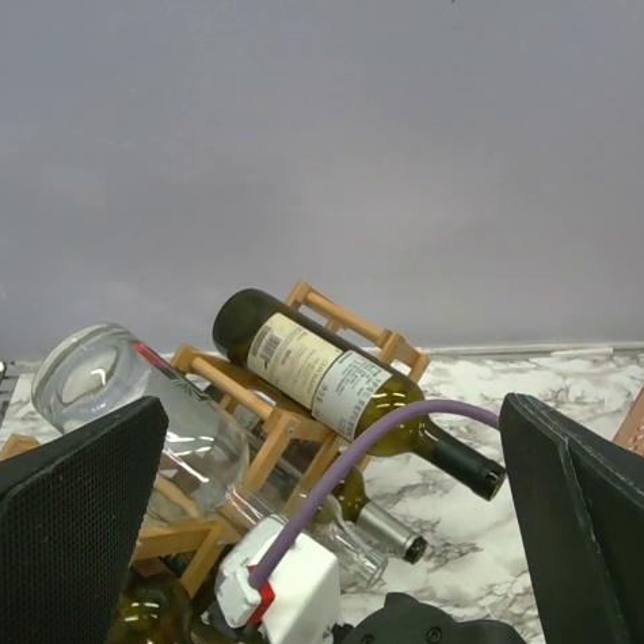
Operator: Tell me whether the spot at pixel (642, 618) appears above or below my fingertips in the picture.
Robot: below
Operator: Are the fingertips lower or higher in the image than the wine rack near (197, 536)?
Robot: higher
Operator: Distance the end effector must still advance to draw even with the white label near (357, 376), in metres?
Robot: ~0.203 m
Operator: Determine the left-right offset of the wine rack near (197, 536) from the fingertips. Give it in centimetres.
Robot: 11.6 cm to the left
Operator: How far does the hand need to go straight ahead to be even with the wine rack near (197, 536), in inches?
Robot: ~3.4 in
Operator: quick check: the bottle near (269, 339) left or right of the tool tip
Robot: left
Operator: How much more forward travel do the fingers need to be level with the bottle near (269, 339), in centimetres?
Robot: ~24.9 cm
